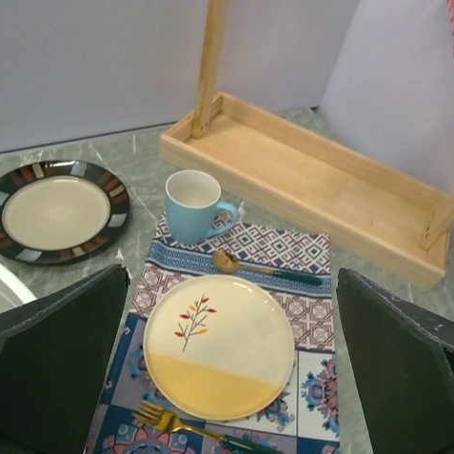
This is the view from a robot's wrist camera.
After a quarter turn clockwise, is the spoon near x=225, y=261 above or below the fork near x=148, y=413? Below.
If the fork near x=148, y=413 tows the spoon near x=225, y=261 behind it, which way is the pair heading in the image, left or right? Left.
